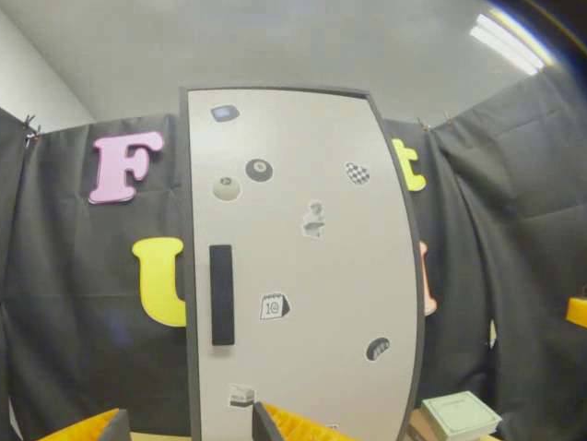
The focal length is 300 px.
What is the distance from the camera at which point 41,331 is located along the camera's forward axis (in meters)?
0.68

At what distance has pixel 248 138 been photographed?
0.55 meters

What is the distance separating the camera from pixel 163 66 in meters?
2.20

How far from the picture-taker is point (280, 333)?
435 mm

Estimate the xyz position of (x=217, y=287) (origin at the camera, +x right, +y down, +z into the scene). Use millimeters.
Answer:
(-112, 115, 423)

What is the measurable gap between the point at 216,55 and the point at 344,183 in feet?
7.74

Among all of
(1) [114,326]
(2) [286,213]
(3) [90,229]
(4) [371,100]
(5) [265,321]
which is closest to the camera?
(5) [265,321]

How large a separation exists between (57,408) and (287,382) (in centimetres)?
96.3

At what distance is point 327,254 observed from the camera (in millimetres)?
493

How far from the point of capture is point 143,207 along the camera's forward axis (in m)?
0.99

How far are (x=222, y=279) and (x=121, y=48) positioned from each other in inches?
103.36

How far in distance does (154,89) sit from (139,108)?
39.5 cm

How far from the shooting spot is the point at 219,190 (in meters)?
0.50

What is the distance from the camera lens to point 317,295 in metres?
0.47

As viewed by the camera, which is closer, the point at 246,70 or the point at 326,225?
the point at 326,225

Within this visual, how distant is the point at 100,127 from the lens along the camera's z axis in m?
1.11

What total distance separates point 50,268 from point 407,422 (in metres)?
1.20

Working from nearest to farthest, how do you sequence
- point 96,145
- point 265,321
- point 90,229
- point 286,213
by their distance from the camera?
point 265,321, point 286,213, point 90,229, point 96,145

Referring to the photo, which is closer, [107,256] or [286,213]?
[286,213]

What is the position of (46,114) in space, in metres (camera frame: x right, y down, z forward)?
(-1.887, -1.132, 1.671)

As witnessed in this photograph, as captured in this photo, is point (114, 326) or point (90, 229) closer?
point (114, 326)

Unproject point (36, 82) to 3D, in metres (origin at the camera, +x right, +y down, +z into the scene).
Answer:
(-1.880, -1.450, 1.487)

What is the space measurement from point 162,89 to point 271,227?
2.76 meters
